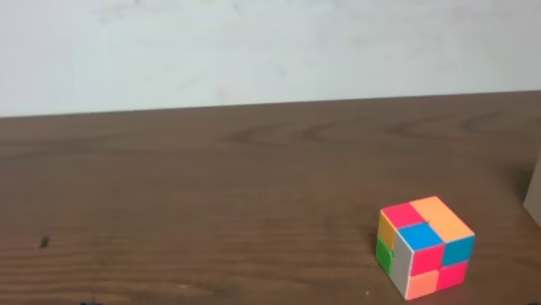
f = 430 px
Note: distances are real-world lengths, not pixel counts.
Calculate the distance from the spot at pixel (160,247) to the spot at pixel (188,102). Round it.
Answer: 29 cm
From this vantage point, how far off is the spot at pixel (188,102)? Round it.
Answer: 62 cm
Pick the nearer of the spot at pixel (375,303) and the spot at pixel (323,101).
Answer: the spot at pixel (375,303)
